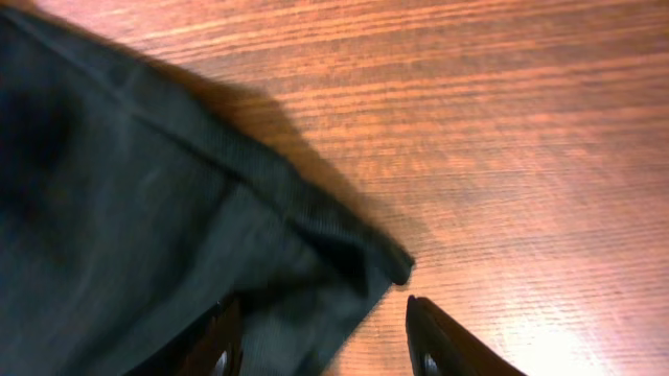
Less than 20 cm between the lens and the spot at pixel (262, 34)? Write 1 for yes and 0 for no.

1

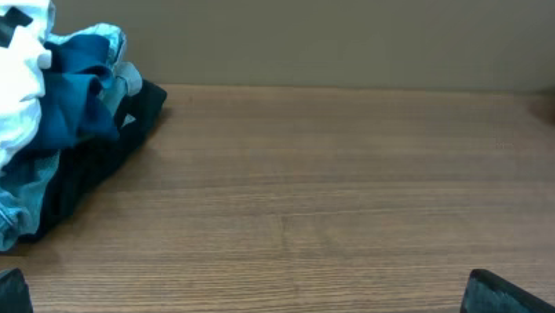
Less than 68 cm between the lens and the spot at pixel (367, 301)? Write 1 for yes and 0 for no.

1

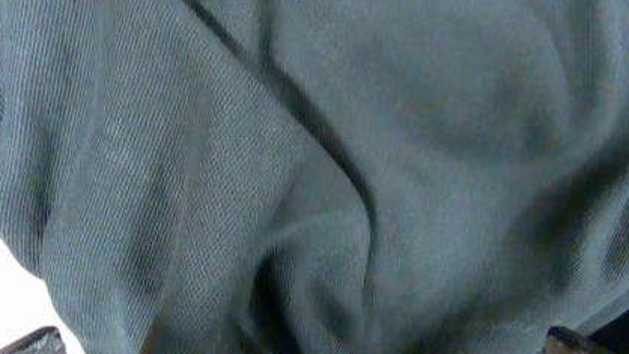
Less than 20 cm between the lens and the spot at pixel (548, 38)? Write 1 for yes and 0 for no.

1

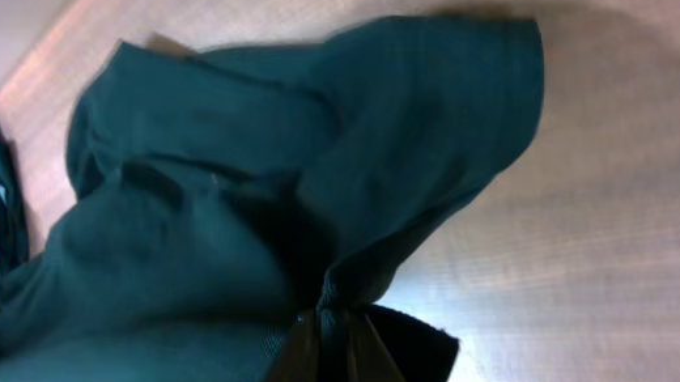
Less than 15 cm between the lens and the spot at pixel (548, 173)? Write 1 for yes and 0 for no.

0

